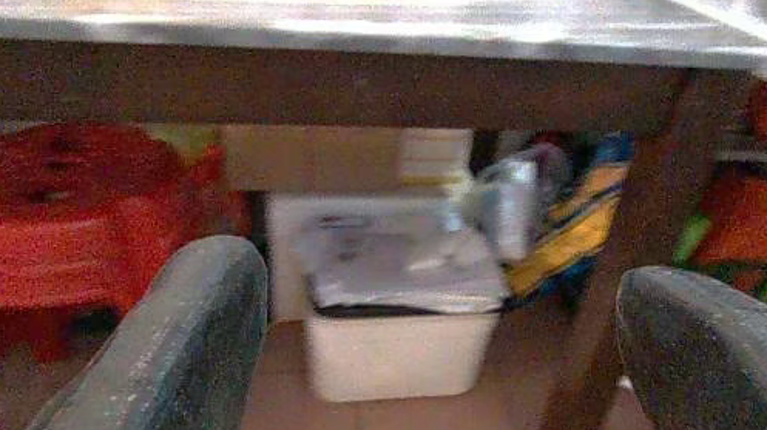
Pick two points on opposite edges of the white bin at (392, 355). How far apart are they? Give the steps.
Physical size ≈ 29.1 cm
Opposite edges: (308, 355), (481, 357)
Size in pixels = √((481 − 308)² + (357 − 355)²) = 173 px
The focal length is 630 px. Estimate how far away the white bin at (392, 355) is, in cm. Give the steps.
Depth = focal length × physical size / size in pixels = 630 × 29.1 / 173 = 106.0 cm
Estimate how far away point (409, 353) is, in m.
1.033
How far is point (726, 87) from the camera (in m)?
0.616
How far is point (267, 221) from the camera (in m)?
1.105
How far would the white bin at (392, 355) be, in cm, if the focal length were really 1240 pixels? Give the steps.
Depth = focal length × physical size / size in pixels = 1240 × 29.1 / 173 = 208.6 cm
